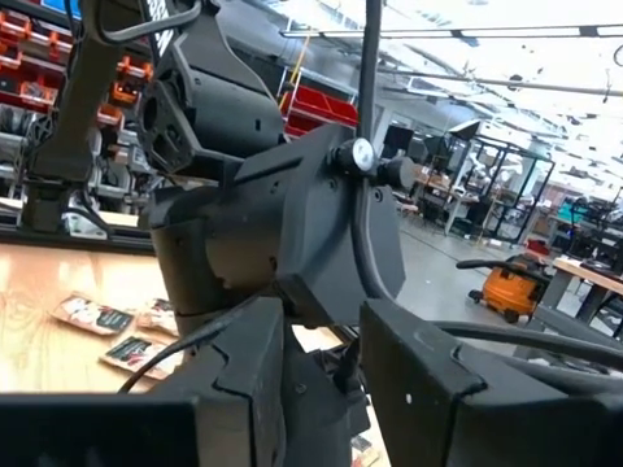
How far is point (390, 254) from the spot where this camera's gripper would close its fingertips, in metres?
0.074

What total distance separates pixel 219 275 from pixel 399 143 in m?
5.466

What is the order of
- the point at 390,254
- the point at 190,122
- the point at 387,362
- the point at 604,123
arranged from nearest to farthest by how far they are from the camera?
1. the point at 387,362
2. the point at 390,254
3. the point at 190,122
4. the point at 604,123

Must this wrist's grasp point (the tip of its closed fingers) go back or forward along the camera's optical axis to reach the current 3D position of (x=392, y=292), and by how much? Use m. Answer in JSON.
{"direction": "forward", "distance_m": 0.062}

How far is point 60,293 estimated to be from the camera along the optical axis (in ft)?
1.486

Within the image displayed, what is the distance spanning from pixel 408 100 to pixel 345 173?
18.204 ft

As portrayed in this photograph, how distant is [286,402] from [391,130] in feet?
18.043

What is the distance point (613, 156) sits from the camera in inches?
196.13

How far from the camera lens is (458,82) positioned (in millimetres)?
5272

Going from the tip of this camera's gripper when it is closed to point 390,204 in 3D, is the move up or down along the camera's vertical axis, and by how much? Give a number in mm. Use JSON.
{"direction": "up", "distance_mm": 32}

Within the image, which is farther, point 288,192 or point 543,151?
point 543,151

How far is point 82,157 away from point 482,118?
18.150 ft

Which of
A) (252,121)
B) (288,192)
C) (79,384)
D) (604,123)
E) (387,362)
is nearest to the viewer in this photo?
(387,362)

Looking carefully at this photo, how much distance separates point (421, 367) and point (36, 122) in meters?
0.580

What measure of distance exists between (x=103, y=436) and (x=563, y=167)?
5.981 meters

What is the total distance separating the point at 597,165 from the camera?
5047mm

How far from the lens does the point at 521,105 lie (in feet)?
17.189

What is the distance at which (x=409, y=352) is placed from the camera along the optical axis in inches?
2.92

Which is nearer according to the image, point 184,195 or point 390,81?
point 184,195

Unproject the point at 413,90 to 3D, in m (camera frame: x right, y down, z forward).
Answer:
(1.253, -1.782, 5.309)

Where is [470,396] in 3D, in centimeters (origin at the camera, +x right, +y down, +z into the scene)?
(2.2, 2.2, 5.9)

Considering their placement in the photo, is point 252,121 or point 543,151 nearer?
point 252,121

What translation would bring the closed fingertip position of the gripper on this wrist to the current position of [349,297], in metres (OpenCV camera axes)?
(0.012, 0.005, 0.047)

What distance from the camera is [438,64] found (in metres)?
5.214

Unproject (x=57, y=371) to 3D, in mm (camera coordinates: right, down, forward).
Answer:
(-221, 120, 346)

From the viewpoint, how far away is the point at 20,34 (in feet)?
5.908

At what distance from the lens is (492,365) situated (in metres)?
0.068
